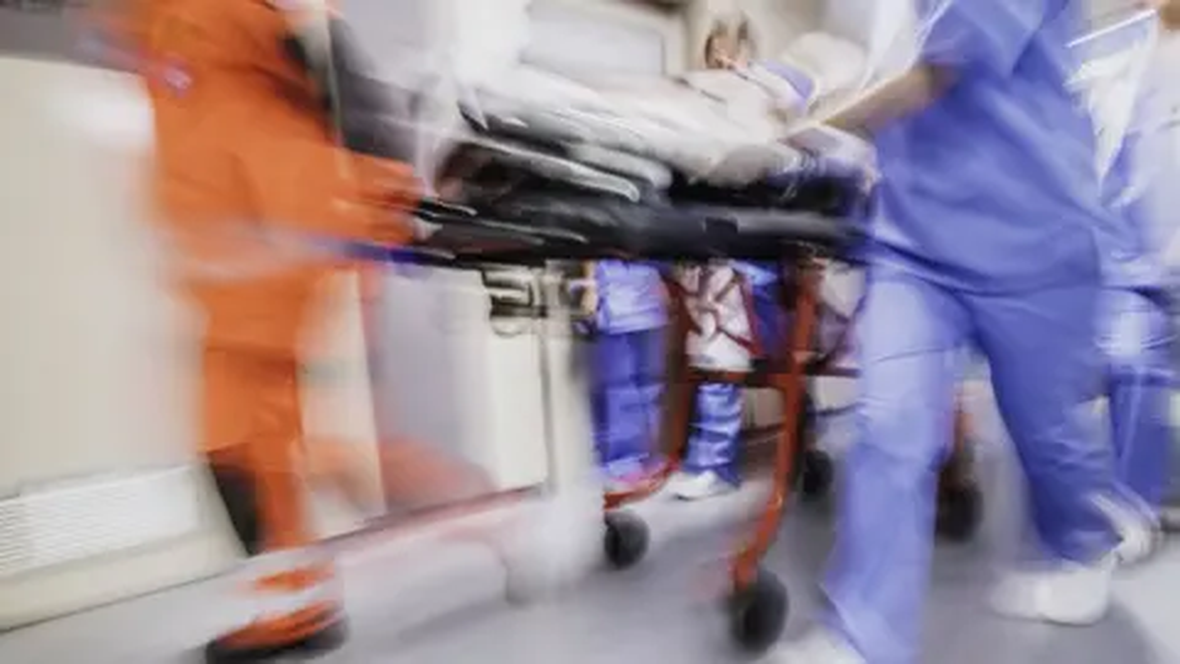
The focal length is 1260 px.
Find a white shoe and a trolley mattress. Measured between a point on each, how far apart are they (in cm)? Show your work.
White shoe: pixel (1058, 593), depth ≈ 326.4 cm
Trolley mattress: pixel (640, 195), depth ≈ 304.7 cm
Gap across the image ≈ 148.0 cm
Depth gap = 326.4 - 304.7 = 21.7 cm
Total distance = √(gap across the image² + depth gap²) = √(148.0² + 21.7²) = 149.6 cm
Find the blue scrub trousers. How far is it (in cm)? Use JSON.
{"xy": [1139, 392], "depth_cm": 381.9}
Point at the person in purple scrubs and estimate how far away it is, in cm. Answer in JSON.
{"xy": [628, 367], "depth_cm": 464.4}
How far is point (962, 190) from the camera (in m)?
2.860
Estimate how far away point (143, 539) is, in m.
3.825
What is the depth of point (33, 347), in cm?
364.2
